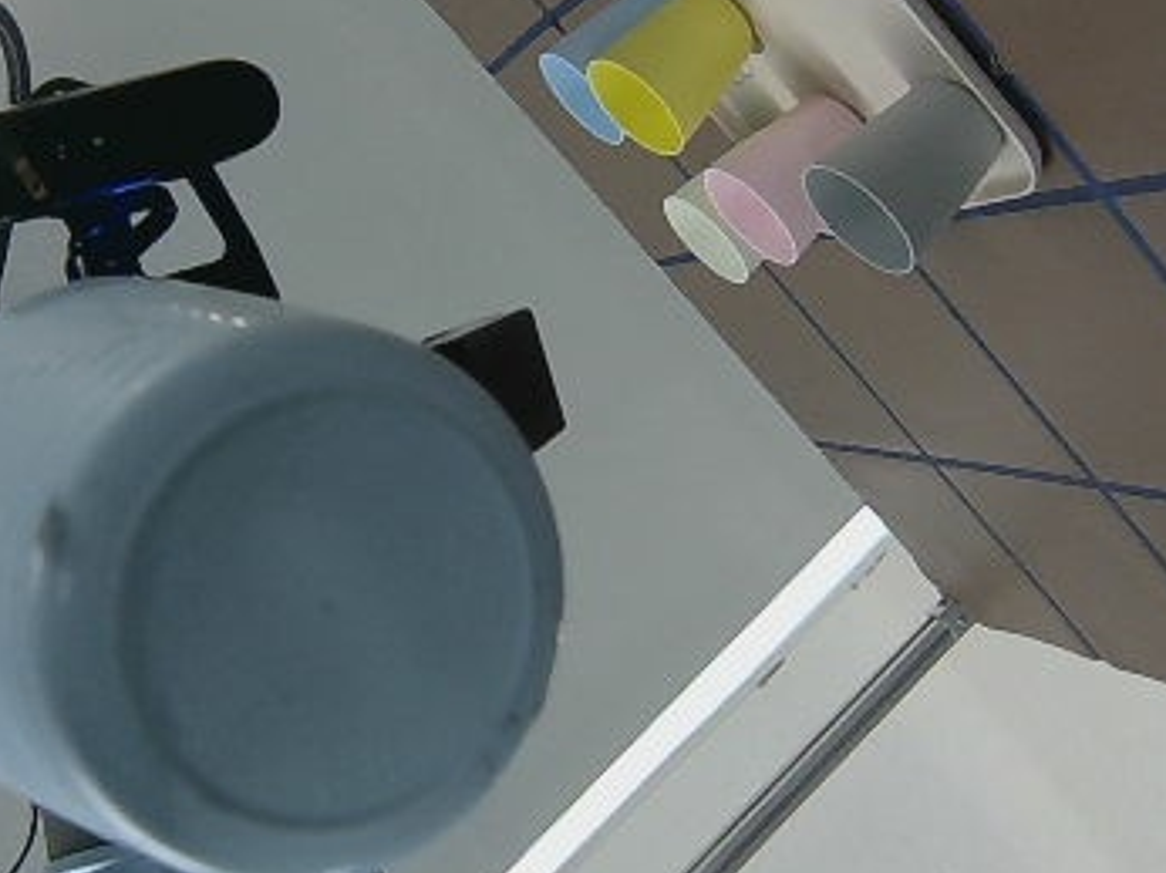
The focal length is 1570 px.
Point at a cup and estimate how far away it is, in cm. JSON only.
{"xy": [887, 187], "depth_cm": 79.1}
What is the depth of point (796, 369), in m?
1.402
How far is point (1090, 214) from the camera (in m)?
0.816
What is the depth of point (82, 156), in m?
0.381
